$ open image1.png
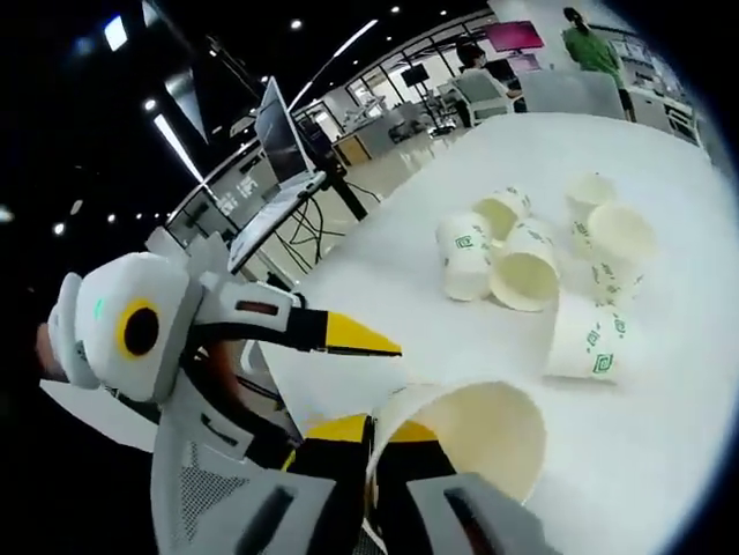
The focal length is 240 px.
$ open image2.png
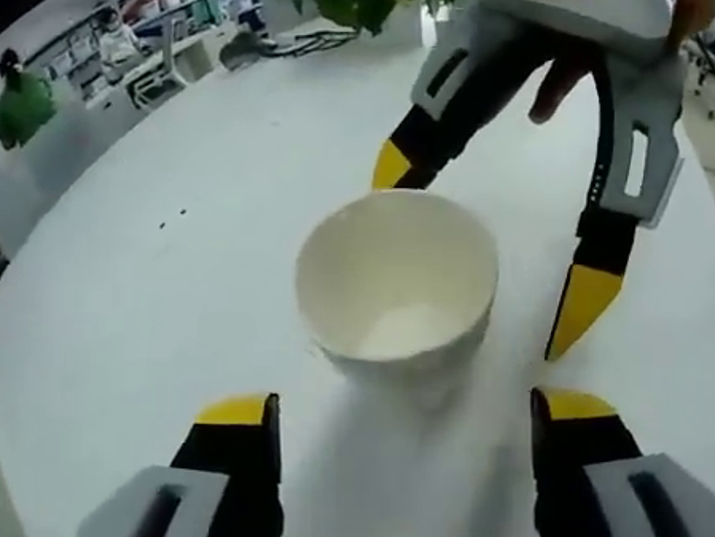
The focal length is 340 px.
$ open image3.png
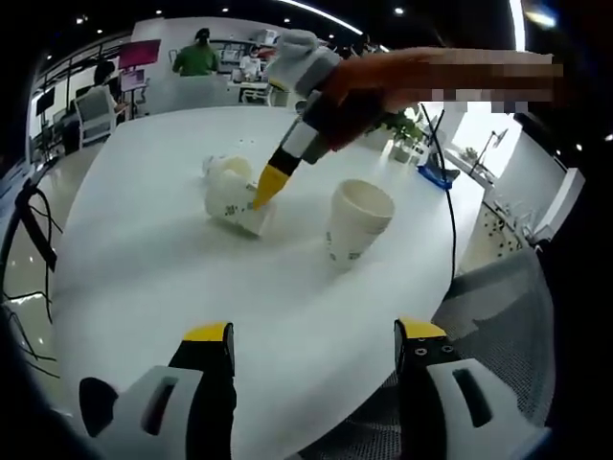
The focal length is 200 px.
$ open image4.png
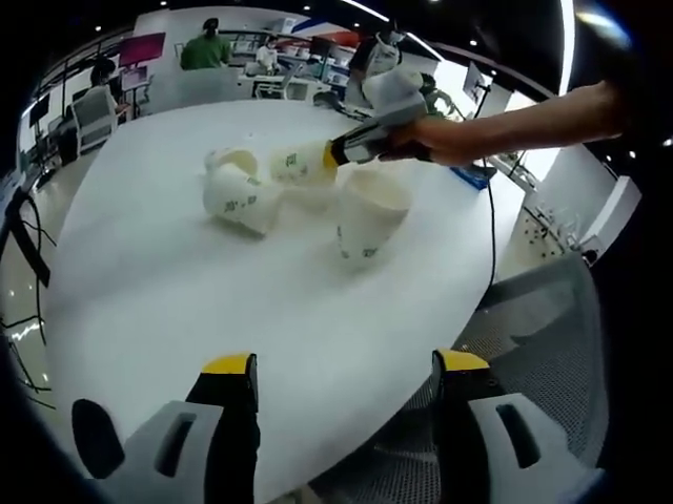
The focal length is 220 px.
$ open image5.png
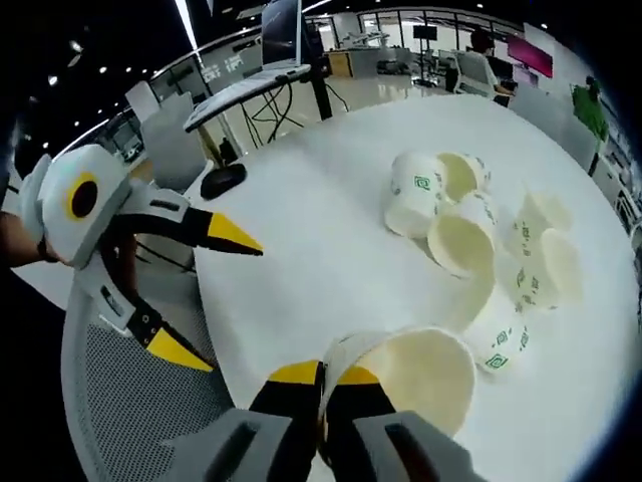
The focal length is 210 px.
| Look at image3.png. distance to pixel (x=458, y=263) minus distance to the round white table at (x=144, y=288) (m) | 0.194 |
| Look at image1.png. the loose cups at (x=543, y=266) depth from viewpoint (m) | 0.170 |
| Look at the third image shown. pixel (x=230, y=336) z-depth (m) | 0.093 |
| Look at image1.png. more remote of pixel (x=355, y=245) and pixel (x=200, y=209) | pixel (x=200, y=209) |
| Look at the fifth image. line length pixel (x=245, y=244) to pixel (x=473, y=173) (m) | 0.248 |
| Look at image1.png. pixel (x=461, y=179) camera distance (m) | 0.457 |
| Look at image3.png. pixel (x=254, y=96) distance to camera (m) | 2.199 |
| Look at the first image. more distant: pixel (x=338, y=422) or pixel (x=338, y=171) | pixel (x=338, y=171) |
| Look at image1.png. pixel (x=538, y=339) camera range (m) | 0.186 |
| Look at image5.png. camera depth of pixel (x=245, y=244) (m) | 0.154 |
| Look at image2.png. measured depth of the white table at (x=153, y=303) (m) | 0.295 |
